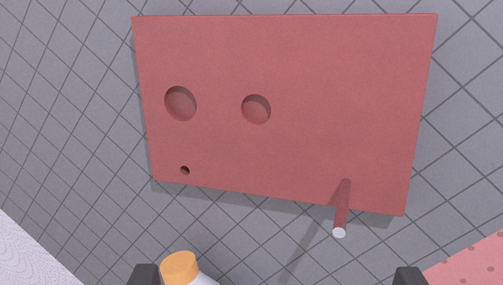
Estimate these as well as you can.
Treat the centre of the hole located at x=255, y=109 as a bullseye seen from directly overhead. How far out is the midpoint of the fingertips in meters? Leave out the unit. 0.056
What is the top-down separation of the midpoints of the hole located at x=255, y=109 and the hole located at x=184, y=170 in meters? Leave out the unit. 0.079
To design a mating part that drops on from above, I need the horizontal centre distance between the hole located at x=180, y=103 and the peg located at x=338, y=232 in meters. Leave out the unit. 0.127
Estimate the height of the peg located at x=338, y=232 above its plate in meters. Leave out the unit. 0.056
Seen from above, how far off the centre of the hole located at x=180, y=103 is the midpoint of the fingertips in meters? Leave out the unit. 0.105
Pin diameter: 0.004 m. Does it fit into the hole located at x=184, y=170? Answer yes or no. yes
